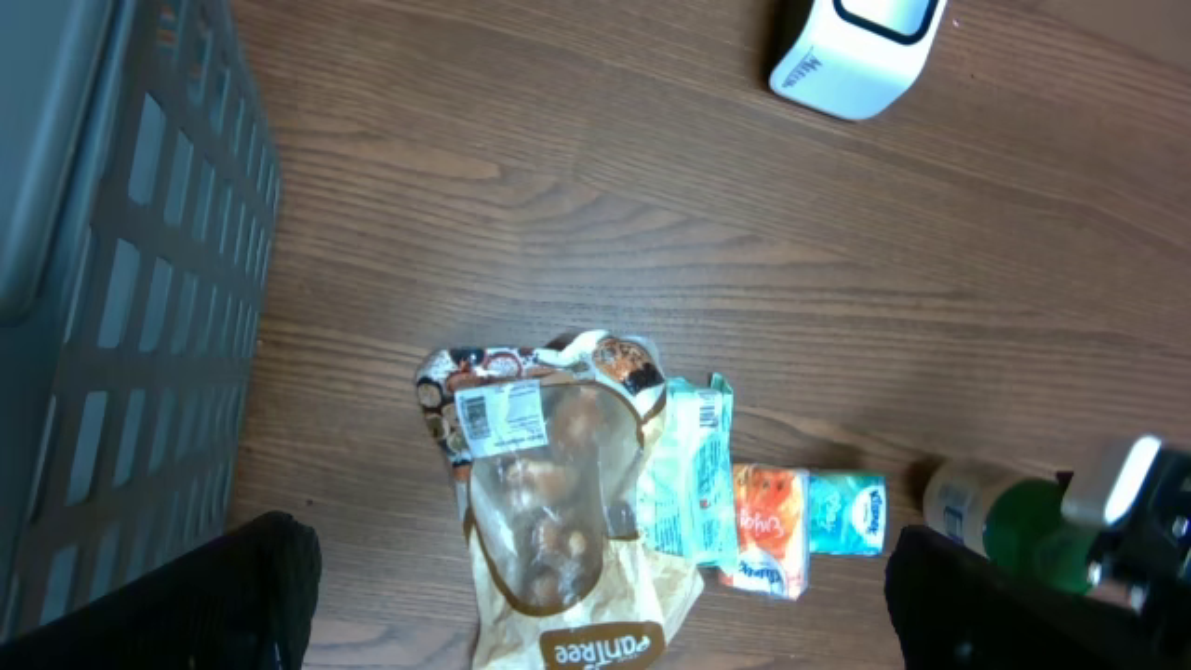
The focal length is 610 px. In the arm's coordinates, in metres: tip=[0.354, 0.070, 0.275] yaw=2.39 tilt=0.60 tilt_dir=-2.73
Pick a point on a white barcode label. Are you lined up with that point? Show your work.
White barcode label: pixel (503, 421)
Going straight down, the gripper lands at: (477, 436)
Error right in the picture ≈ 0.014 m
Error up in the picture ≈ 0.009 m
Picture right, in the arm's axes = (cos(yaw), sin(yaw)) = (cos(2.39), sin(2.39)) = (-0.731, 0.683)
Picture up, in the arm's axes = (-sin(yaw), cos(yaw)) = (-0.683, -0.731)
Move = error right × picture right + error up × picture up = 0.014 × (-0.731, 0.683) + 0.009 × (-0.683, -0.731) = (-0.016, 0.003) m
New position = tip + move = (0.354, 0.070) + (-0.016, 0.003) = (0.338, 0.073) m
Length of the move = √((-0.016)² + 0.003²) = 0.016 m
Lined up (within 0.02 m)? 0.016 < 0.02, so yes
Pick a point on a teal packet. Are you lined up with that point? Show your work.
Teal packet: pixel (845, 520)
Going straight down, the gripper lands at: (477, 436)
Error right in the picture ≈ 0.242 m
Error up in the picture ≈ -0.058 m
Picture right, in the arm's axes = (cos(yaw), sin(yaw)) = (cos(2.39), sin(2.39)) = (-0.731, 0.683)
Picture up, in the arm's axes = (-sin(yaw), cos(yaw)) = (-0.683, -0.731)
Move = error right × picture right + error up × picture up = 0.242 × (-0.731, 0.683) + (-0.058) × (-0.683, -0.731) = (-0.137, 0.208) m
New position = tip + move = (0.354, 0.070) + (-0.137, 0.208) = (0.217, 0.278) m
Length of the move = √((-0.137)² + 0.208²) = 0.249 m
Lined up (within 0.02 m)? 0.249 ≥ 0.02, so no
